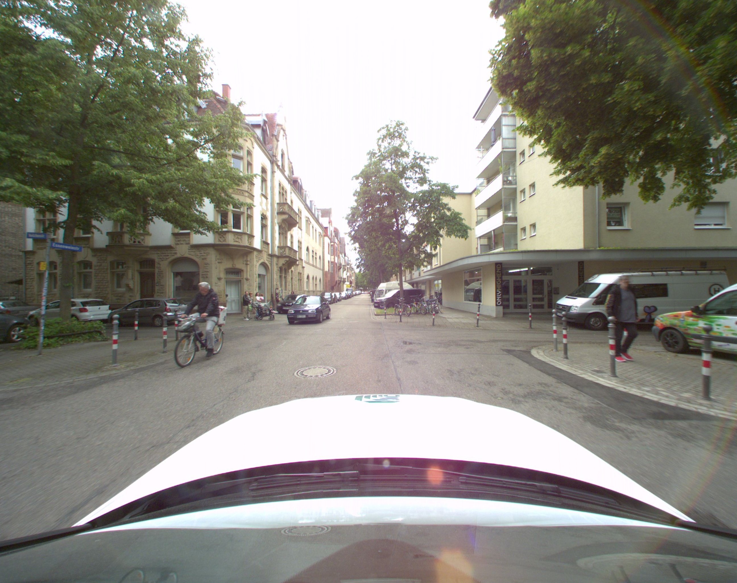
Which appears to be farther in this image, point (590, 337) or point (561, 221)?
point (561, 221)

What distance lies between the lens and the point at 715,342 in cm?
586

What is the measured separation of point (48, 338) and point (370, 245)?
1886 centimetres

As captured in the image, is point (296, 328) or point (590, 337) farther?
point (296, 328)

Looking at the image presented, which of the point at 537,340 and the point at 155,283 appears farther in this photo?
the point at 155,283

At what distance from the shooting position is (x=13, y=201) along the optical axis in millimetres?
6484

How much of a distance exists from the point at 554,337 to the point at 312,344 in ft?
24.5

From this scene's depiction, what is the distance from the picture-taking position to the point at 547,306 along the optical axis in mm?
16859

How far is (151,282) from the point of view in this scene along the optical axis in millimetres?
19480

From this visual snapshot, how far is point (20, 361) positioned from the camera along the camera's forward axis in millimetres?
6142

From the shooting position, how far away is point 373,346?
23.6 ft

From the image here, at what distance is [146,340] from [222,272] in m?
9.57

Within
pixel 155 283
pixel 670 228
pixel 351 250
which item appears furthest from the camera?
pixel 351 250

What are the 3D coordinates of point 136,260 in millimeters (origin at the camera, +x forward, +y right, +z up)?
(18396, -15861, 1934)

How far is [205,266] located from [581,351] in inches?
763

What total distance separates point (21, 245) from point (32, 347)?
26001 millimetres

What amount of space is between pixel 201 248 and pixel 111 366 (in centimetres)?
1381

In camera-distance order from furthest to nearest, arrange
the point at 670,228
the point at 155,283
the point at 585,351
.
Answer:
the point at 155,283, the point at 670,228, the point at 585,351

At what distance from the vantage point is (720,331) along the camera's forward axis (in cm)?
576

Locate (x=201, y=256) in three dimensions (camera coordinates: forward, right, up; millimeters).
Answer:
(17599, -11011, 2085)

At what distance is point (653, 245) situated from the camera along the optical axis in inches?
569

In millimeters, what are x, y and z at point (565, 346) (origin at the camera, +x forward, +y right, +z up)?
(7320, 5102, -1487)

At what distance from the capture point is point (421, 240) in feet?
62.0
